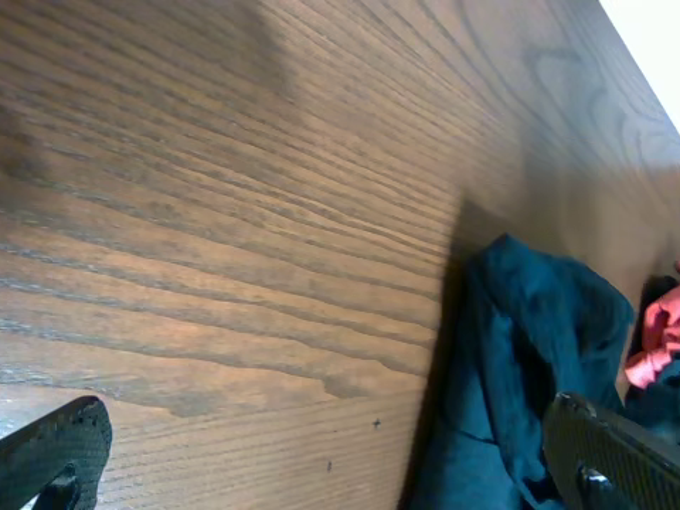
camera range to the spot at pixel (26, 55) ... 5 in
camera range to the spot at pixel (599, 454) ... 3 in
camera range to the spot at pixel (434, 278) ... 11 in
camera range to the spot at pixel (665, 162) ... 27 in
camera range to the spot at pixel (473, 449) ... 11 in
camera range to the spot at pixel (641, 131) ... 23 in
